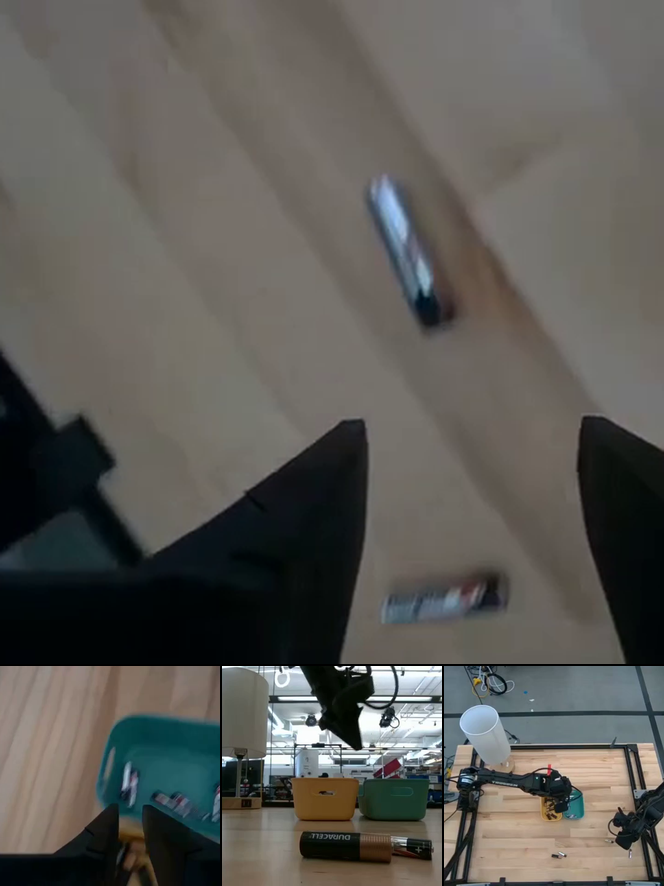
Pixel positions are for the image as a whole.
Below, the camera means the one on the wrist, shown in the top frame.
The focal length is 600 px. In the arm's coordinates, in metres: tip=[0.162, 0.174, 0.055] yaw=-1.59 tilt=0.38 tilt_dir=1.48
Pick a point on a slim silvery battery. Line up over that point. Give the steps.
Slim silvery battery: at (405, 249)
Where the gripper would land: (535, 332)
Gap right in the picture ≈ -0.037 m
Gap up in the picture ≈ 0.020 m
Picture right, in the arm's axes = (cos(yaw), sin(yaw)) = (cos(-1.59), sin(-1.59)) = (-0.019, -1.000)
Picture up, in the arm's axes = (-sin(yaw), cos(yaw)) = (1.000, -0.019)
Move = gap right × picture right + gap up × picture up = -0.037 × (-0.019, -1.000) + 0.020 × (1.000, -0.019) = (0.021, 0.037) m
Target = tip + move = (0.162, 0.174) + (0.021, 0.037) = (0.183, 0.211) m
Length of the move = √(0.021² + 0.037²) = 0.043 m
Lined up before the move (within 0.02 m)? 0.043 ≥ 0.02, so no
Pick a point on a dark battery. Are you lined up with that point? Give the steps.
Dark battery: at (442, 596)
Where the gripper would land: (535, 332)
Gap right in the picture ≈ -0.023 m
Gap up in the picture ≈ -0.096 m
Picture right, in the arm's axes = (cos(yaw), sin(yaw)) = (cos(-1.59), sin(-1.59)) = (-0.019, -1.000)
Picture up, in the arm's axes = (-sin(yaw), cos(yaw)) = (1.000, -0.019)
Move = gap right × picture right + gap up × picture up = -0.023 × (-0.019, -1.000) + (-0.096) × (1.000, -0.019) = (-0.096, 0.025) m
Target = tip + move = (0.162, 0.174) + (-0.096, 0.025) = (0.066, 0.199) m
Length of the move = √((-0.096)² + 0.025²) = 0.099 m
Lined up (within 0.02 m)? 0.099 ≥ 0.02, so no
